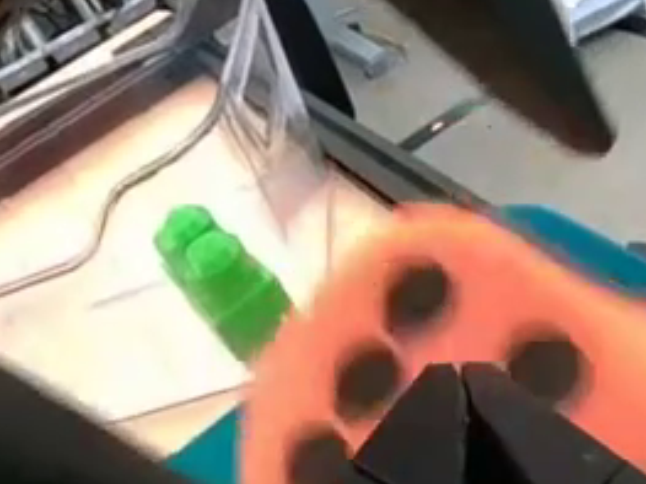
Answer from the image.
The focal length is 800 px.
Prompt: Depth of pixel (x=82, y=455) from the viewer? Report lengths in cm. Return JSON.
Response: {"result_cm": 10.5}

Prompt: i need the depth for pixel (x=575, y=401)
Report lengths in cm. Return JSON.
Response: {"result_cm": 14.3}

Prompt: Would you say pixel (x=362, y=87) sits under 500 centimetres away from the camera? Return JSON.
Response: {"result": true}

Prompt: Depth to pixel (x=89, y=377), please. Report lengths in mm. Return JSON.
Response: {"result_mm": 358}

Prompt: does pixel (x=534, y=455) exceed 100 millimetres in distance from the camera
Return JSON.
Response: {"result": false}

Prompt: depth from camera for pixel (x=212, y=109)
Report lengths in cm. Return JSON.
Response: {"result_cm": 51.2}

